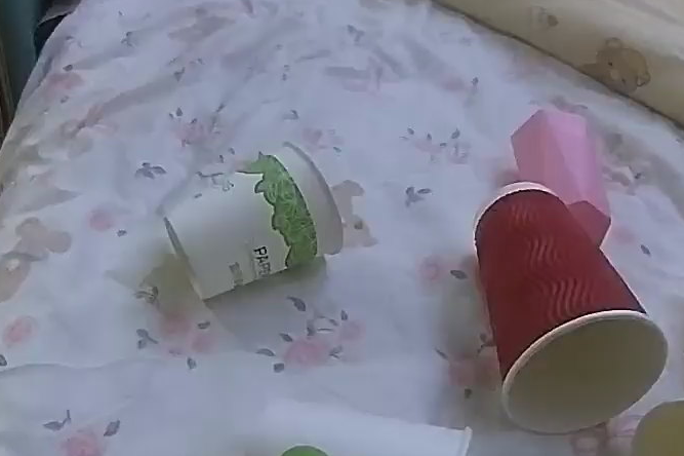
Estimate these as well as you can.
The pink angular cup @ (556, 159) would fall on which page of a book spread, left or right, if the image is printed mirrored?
left
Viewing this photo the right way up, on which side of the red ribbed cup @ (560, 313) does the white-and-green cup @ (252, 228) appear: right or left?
left
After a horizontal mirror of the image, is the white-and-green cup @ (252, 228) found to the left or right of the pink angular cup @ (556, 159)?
right
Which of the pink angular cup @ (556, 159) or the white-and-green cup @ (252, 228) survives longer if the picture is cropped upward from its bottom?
the pink angular cup
